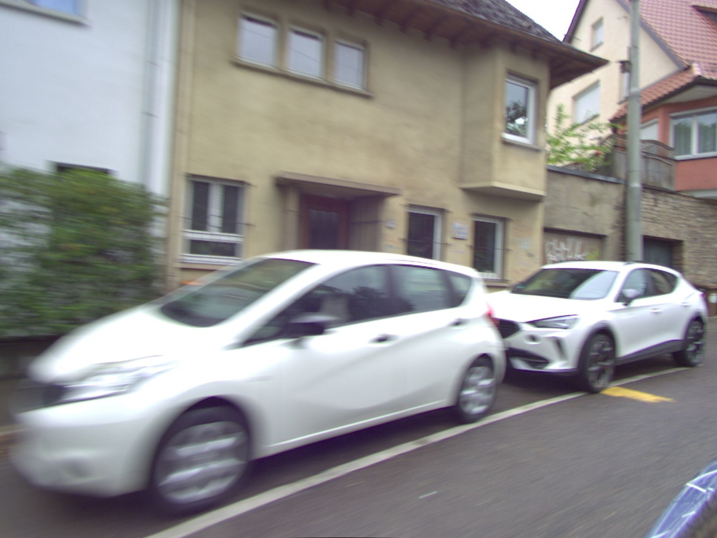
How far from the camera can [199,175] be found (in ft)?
23.7

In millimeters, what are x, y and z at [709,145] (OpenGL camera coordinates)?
(10596, 3612, -13789)

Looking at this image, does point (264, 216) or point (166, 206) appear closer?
point (166, 206)

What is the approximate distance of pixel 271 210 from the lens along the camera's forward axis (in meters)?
7.66

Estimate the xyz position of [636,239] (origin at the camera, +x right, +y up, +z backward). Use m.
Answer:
(7.33, 0.75, -11.99)

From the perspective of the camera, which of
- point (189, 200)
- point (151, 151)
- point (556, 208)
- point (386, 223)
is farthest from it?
point (556, 208)

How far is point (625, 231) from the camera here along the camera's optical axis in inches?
483

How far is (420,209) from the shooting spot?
9.14 m

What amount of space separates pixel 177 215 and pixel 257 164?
62.1 inches

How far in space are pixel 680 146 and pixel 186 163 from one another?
582 inches

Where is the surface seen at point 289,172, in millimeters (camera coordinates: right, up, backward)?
(-1118, 1498, -7149)

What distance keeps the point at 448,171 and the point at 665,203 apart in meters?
7.85

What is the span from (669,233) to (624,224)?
185 centimetres

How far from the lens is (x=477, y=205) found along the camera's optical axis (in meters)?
9.56

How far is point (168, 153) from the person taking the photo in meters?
6.83

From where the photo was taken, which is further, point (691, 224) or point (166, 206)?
point (691, 224)

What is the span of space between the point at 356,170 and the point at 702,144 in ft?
38.6

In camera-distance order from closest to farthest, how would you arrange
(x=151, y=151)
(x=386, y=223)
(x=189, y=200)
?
(x=151, y=151) → (x=189, y=200) → (x=386, y=223)

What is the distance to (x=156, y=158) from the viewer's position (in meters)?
6.75

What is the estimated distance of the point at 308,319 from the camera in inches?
176

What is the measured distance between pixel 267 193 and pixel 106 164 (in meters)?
2.46

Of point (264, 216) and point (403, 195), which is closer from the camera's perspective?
point (264, 216)

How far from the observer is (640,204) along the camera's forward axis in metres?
12.0
